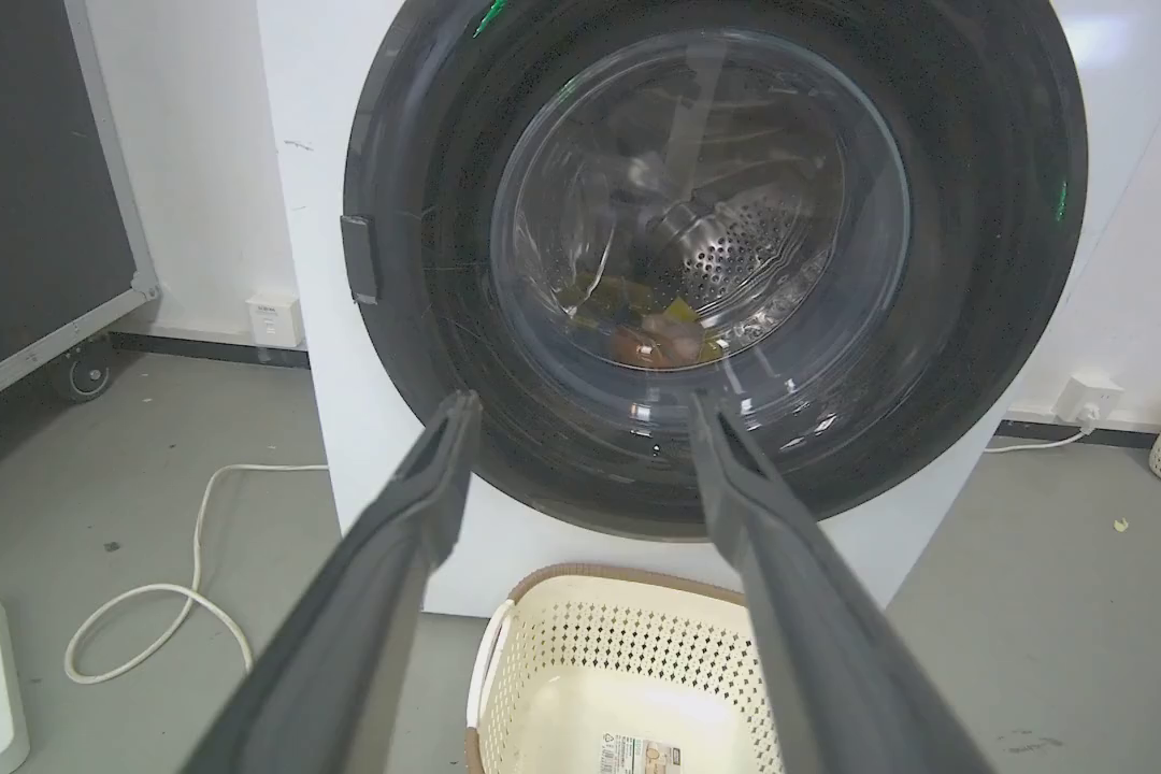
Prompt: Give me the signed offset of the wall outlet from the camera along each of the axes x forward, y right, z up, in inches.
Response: (40.5, 40.4, -1.3)

